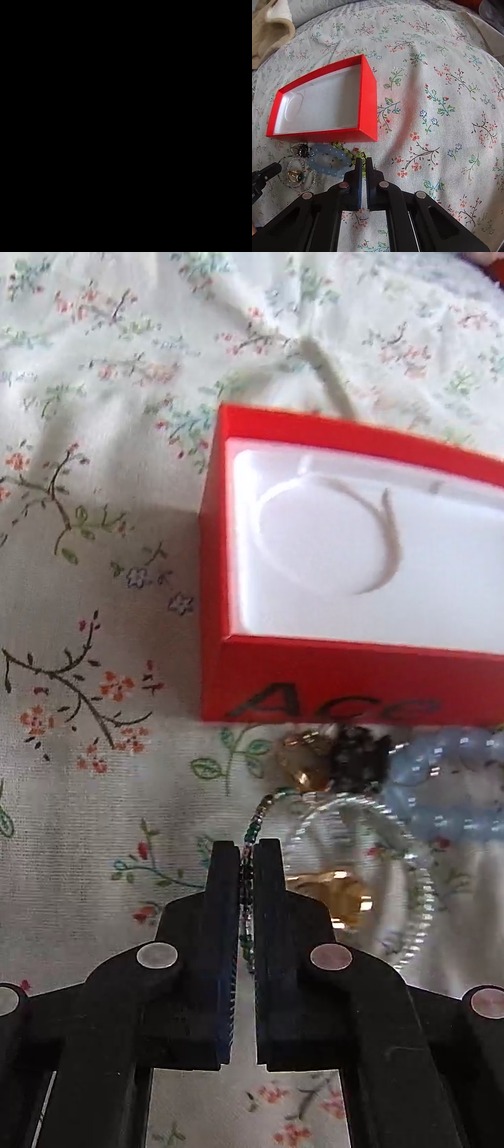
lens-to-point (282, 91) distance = 163 millimetres.
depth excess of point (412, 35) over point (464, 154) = 96 millimetres.
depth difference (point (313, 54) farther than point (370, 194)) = 211 millimetres.
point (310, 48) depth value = 284 millimetres.
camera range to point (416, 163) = 131 millimetres.
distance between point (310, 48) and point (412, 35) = 310 millimetres.
